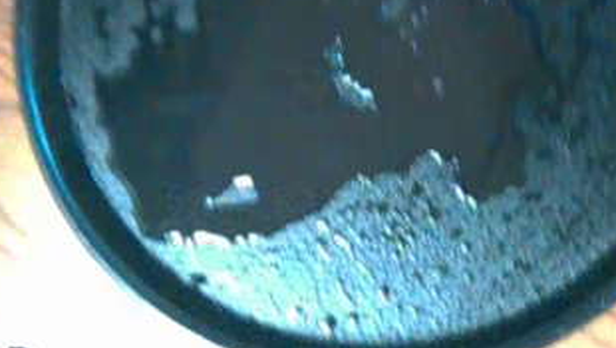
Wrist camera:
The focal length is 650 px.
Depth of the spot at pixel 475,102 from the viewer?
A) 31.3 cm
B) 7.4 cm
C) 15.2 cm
A) 31.3 cm
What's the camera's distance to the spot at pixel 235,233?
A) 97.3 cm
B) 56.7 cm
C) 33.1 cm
C) 33.1 cm
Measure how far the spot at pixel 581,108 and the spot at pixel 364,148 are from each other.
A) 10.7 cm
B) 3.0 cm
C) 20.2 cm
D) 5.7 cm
A) 10.7 cm
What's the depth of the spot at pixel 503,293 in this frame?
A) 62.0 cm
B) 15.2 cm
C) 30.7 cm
C) 30.7 cm
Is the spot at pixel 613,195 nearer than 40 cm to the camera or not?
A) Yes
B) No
A) Yes
